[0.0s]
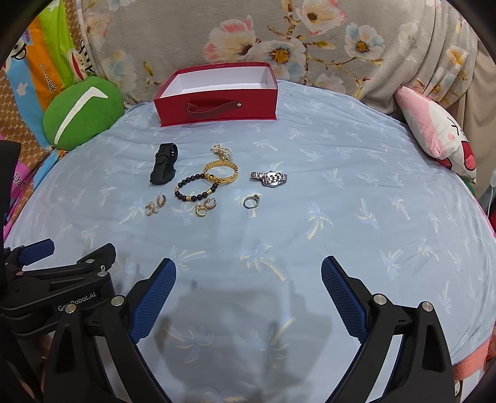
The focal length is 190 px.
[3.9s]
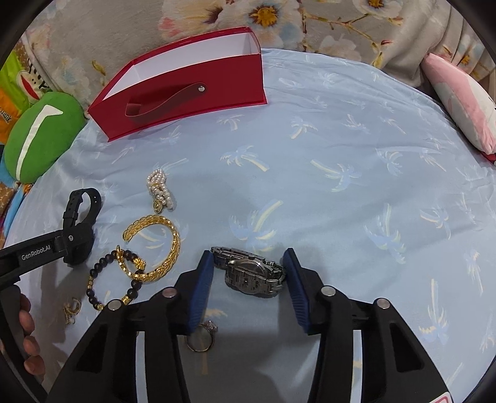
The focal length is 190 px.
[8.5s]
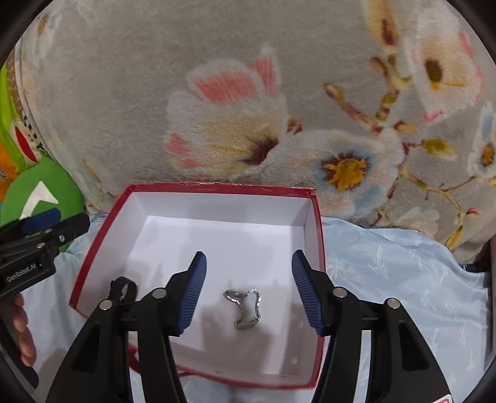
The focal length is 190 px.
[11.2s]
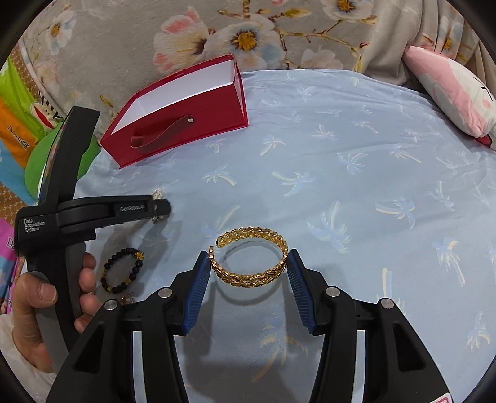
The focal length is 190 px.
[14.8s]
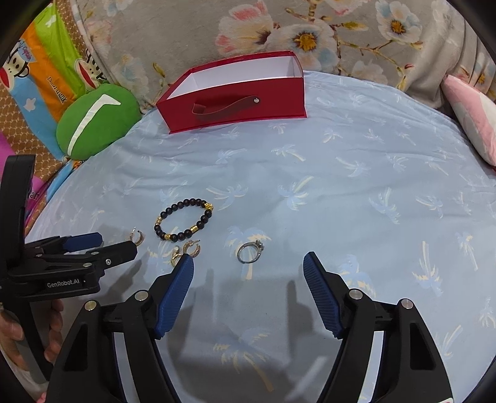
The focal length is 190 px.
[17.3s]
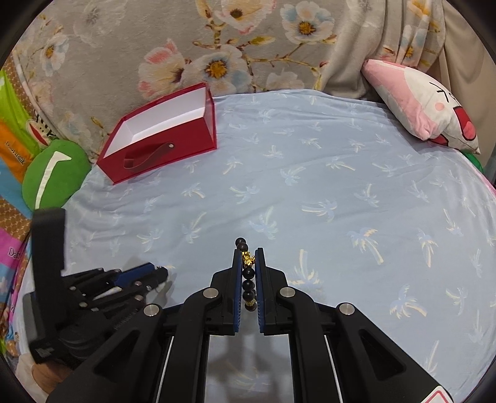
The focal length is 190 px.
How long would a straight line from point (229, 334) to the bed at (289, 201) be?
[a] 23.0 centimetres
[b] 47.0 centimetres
[a]
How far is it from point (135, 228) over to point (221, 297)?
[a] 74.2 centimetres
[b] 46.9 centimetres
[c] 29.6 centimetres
[c]
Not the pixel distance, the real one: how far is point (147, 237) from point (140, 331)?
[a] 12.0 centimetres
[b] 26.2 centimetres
[b]
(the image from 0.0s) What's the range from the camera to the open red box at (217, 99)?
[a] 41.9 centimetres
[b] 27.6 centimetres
[a]
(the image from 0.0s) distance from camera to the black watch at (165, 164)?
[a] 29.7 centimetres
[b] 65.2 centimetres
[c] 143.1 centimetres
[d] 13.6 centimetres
[a]
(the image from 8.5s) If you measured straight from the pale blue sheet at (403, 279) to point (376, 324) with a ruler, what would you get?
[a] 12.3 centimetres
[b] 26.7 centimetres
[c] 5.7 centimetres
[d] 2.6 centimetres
[b]
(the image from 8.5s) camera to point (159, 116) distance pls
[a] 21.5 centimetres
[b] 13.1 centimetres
[a]
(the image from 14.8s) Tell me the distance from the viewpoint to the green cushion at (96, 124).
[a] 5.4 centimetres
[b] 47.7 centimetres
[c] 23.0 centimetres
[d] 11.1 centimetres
[b]
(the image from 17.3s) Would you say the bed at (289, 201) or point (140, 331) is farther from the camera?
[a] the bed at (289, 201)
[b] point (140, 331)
[a]
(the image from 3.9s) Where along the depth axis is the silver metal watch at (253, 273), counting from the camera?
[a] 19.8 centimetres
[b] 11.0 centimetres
[b]
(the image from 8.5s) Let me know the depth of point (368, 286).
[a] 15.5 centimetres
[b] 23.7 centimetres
[b]
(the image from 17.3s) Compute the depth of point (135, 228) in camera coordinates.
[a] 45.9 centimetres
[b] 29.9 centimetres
[b]
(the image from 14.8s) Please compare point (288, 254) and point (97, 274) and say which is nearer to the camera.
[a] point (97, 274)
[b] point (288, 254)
[a]
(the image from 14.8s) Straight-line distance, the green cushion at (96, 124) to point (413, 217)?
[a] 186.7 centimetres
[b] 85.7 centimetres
[b]
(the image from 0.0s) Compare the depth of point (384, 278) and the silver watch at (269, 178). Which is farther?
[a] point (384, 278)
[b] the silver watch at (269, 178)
[b]
